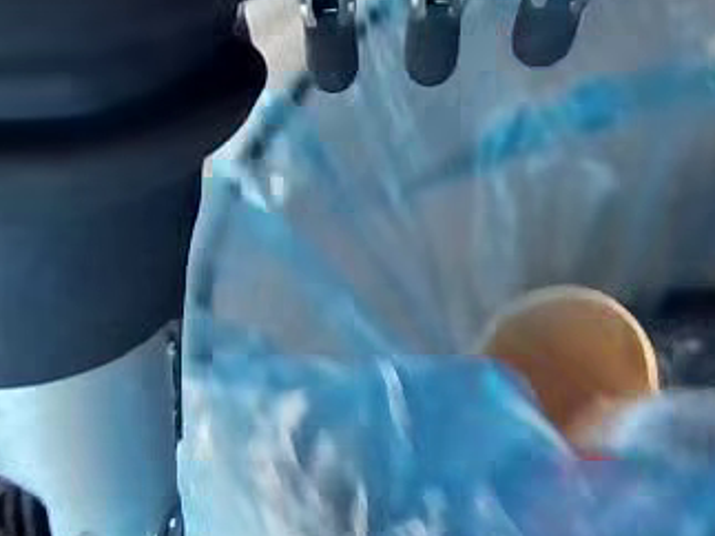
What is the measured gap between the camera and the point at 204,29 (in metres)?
0.05

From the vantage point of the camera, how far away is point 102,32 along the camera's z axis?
1.92 inches

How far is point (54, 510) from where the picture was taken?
89 millimetres

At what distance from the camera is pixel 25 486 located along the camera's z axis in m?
0.09

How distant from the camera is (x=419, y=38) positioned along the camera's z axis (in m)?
0.17

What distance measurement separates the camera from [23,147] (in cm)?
5.4

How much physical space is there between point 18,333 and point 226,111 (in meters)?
0.04

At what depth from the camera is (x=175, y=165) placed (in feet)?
0.20

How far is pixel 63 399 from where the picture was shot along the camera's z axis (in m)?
0.08

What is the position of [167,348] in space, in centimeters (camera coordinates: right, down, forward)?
(-2.5, 1.0, 8.8)

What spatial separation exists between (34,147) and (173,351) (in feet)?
0.14

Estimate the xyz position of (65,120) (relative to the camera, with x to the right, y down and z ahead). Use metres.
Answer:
(-0.024, -0.012, 0.054)

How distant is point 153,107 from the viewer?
0.182ft

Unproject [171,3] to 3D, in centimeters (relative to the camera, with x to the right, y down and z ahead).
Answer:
(-1.5, -2.1, 5.1)
